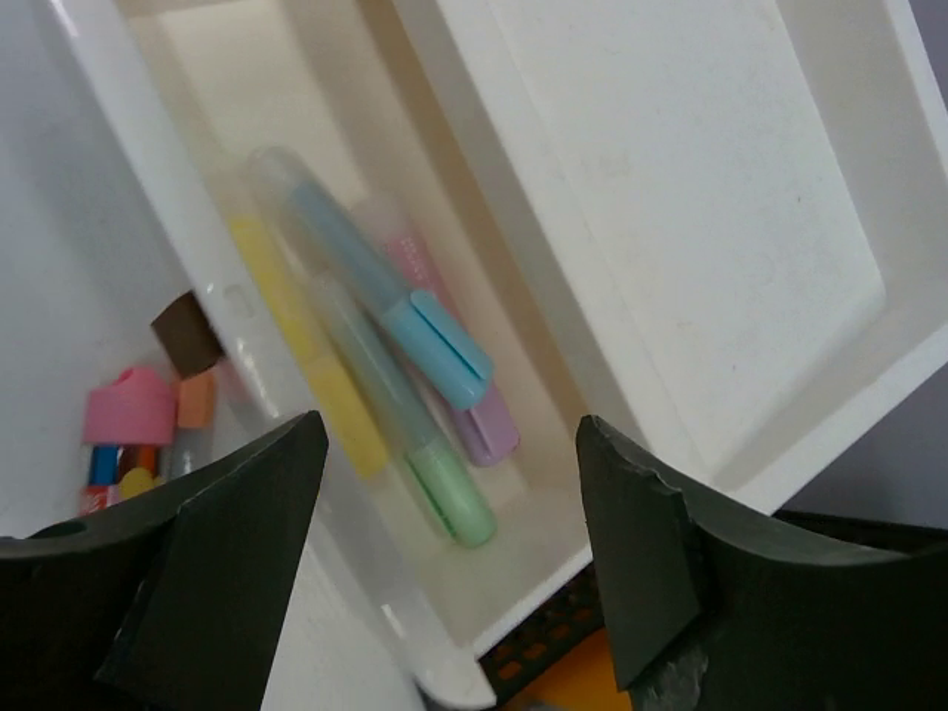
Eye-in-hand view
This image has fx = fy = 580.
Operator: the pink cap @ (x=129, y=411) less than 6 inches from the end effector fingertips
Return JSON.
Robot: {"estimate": false}
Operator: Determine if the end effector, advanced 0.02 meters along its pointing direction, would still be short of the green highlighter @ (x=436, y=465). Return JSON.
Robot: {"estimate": true}
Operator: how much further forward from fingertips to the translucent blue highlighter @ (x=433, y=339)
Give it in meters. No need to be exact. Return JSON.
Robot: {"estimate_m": 0.06}
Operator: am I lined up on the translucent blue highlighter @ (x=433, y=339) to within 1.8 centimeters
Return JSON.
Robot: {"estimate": false}
